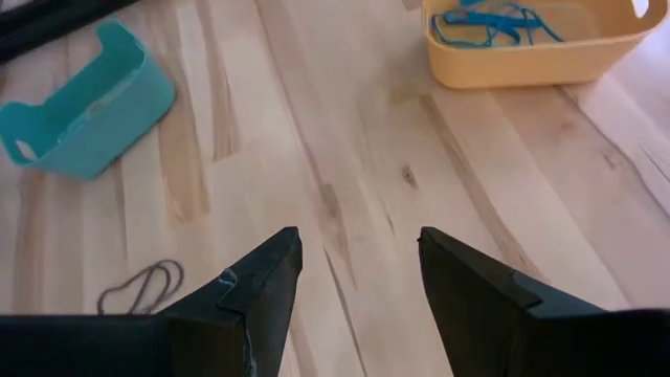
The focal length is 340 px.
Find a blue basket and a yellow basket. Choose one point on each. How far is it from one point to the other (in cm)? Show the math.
Blue basket: pixel (89, 103), depth ≈ 37.8 cm
Yellow basket: pixel (599, 25), depth ≈ 27.7 cm
Offset across the image ≈ 49.4 cm
Depth offset = 37.8 - 27.7 = 10.1 cm
Straight-line distance = √(offset across the image² + depth offset²) = √(49.4² + 10.1²) = 50.4 cm
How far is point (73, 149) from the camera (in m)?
0.31
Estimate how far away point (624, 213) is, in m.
0.23
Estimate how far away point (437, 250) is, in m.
0.09
